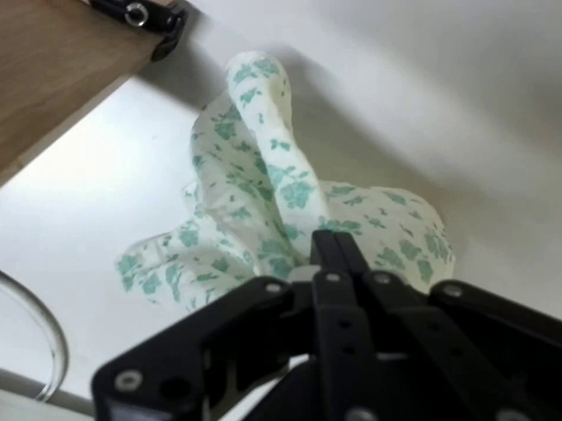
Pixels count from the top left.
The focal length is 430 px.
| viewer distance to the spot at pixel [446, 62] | 12 in. |
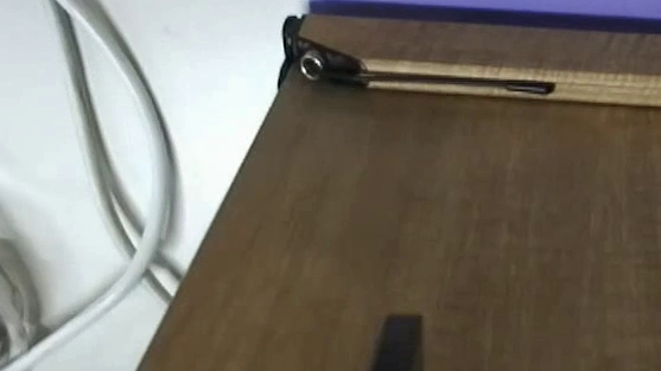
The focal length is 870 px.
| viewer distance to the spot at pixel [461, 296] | 12 in. |
